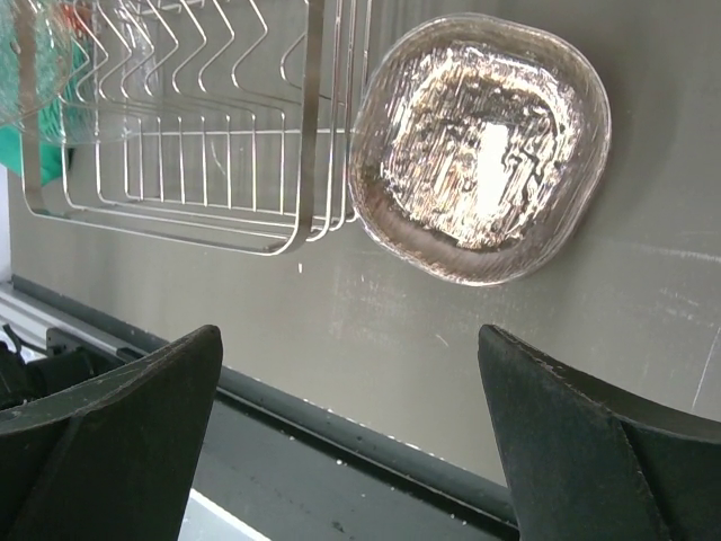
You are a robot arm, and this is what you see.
* **farther item, the spot at pixel <150, 461> vs the spot at pixel <359, 499>:** The spot at pixel <359, 499>
* **depth reading for the spot at pixel <370, 157>:** 30 cm
* **3D distance between the spot at pixel <536, 52> and the spot at pixel <370, 157>:** 12 cm
